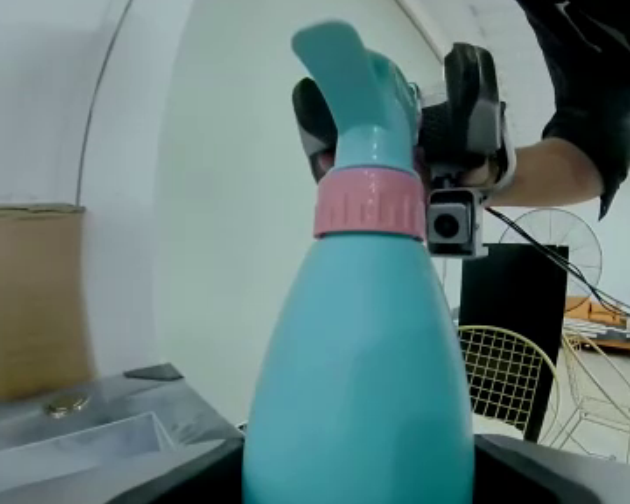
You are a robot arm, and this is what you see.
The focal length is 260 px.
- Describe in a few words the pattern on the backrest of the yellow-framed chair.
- An open wire grid
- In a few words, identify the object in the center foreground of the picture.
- A teal spray bottle
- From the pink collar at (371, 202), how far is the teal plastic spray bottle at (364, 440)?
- 6.6 cm
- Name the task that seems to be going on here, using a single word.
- Grasping
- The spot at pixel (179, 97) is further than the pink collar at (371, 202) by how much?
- 47.6 cm
